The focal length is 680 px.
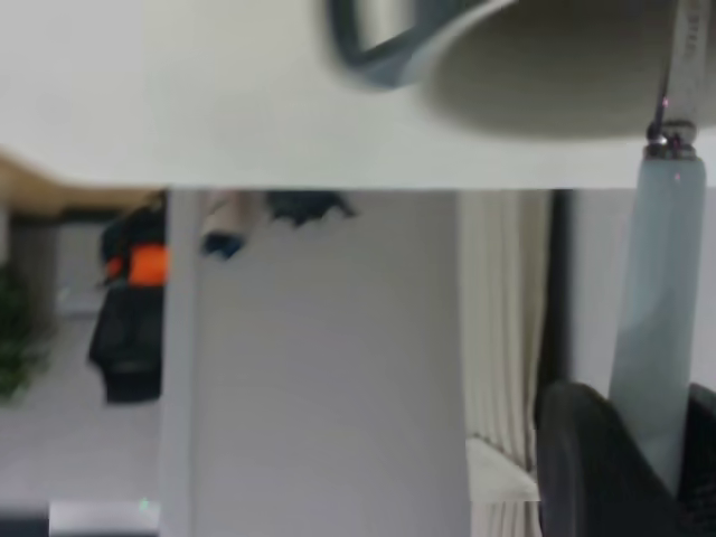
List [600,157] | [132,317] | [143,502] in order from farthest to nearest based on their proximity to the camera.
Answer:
[143,502] → [132,317] → [600,157]

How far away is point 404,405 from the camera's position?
1543mm

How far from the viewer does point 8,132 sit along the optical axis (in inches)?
19.40

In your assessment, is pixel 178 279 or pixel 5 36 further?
pixel 178 279

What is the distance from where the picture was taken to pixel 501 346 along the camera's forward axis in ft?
3.91

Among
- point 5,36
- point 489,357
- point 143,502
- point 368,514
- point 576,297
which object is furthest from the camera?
point 143,502

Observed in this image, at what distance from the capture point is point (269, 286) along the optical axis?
1561 mm

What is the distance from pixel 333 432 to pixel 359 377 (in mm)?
137

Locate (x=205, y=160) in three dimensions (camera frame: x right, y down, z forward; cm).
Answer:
(-13.1, -9.5, 56.0)

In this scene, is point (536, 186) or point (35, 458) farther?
point (35, 458)

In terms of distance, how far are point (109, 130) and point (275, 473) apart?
1.20 m

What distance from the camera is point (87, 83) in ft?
1.33

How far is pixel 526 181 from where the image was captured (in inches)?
23.59

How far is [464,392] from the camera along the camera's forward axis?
4.367 ft

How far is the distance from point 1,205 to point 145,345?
2773 mm

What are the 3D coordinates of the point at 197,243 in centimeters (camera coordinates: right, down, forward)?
(-38.4, -7.7, 157.0)

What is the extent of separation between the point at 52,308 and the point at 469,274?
5656 mm

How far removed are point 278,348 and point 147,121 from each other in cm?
112.1

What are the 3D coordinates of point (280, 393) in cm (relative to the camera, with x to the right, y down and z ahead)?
(-19.4, 26.5, 155.7)

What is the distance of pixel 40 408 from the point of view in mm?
6119

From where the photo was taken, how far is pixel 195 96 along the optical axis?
428mm

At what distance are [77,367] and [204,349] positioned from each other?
199.63 inches
